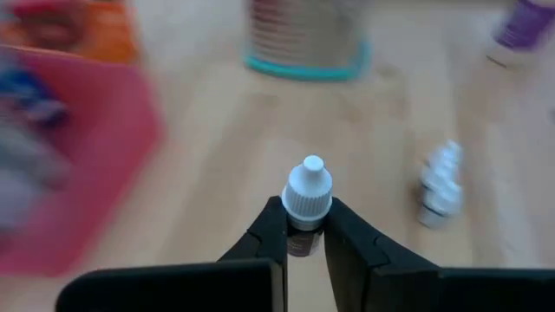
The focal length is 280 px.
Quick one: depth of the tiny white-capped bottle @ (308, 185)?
around 8.4cm
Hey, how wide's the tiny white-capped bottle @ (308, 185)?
around 1.5cm
